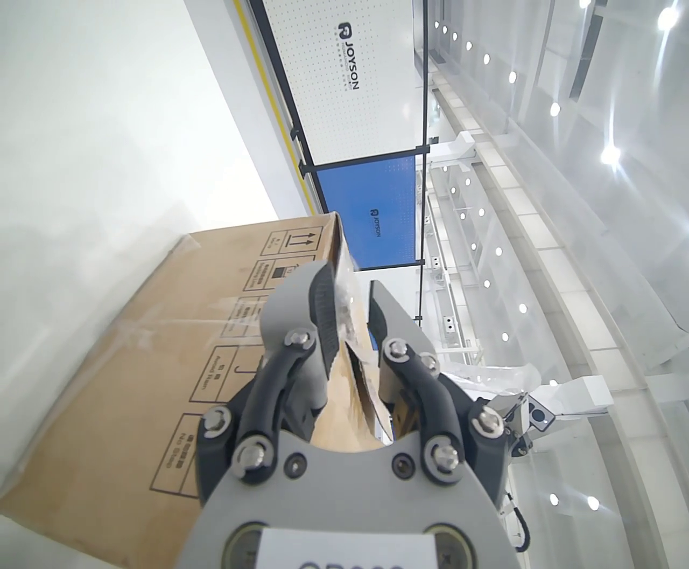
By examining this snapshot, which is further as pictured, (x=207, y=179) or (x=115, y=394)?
(x=207, y=179)

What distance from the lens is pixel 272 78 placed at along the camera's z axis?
185.6cm

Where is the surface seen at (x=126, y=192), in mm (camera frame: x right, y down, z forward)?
(-183, -75, 199)

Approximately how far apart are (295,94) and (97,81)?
219.3 cm

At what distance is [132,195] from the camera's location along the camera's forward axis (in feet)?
0.669

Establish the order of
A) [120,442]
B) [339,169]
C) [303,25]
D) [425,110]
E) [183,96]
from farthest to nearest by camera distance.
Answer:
[339,169]
[425,110]
[303,25]
[183,96]
[120,442]

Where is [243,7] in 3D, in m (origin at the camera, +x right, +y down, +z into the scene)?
(-0.681, -1.731, 1.474)

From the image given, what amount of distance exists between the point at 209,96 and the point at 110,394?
1.113 ft

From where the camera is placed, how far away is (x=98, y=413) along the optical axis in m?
0.131

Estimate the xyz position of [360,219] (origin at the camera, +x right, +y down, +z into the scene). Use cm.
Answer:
(10.3, -70.7, 279.2)

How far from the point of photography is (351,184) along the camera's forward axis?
2488 mm

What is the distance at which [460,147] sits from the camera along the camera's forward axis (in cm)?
766.8

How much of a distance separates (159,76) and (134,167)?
106 mm

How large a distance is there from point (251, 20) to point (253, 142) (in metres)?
0.835

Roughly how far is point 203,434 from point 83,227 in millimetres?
193

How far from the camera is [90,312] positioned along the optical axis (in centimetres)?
16.8

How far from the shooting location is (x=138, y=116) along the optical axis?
8.28 inches

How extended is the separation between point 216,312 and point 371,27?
2.257m

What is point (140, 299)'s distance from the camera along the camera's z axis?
0.637ft

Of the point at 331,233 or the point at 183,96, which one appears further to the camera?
the point at 183,96

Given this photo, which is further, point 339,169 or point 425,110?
point 339,169

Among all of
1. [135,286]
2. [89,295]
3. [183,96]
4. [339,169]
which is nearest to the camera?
[89,295]

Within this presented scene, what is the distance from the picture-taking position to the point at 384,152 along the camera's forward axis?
2.239m
